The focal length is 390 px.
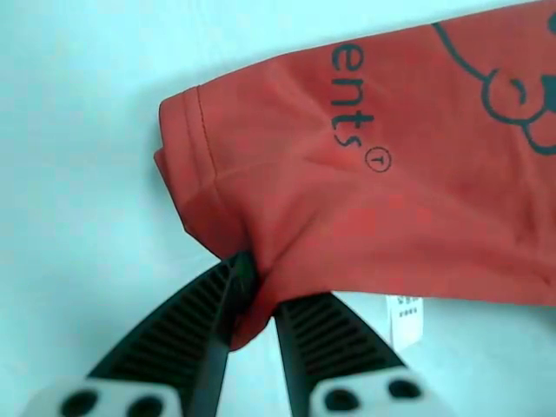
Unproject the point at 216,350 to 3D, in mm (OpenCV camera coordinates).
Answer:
(-13, 36, 98)

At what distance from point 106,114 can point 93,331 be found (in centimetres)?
12.0

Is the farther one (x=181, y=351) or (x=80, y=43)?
(x=80, y=43)

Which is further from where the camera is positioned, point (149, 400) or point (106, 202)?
point (106, 202)

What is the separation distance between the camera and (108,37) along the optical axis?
16.4cm

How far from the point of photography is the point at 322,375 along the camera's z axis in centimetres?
8.3

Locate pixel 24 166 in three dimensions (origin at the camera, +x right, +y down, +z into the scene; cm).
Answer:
(-11.3, -1.7, 18.3)

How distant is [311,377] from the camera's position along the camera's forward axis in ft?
0.271

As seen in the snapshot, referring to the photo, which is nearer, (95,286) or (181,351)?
(181,351)

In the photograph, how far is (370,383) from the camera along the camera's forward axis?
0.077 metres

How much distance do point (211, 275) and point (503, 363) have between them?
185 mm

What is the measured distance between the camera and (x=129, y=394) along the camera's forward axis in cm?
7.2

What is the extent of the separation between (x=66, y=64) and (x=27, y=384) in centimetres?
18.3

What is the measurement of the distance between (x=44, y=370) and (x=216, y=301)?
17.8cm

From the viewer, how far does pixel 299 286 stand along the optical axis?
0.380 ft

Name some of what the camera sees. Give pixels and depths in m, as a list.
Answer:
- white care label (404, 315): 0.208 m

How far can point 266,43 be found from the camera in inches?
6.45

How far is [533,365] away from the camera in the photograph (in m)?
0.214
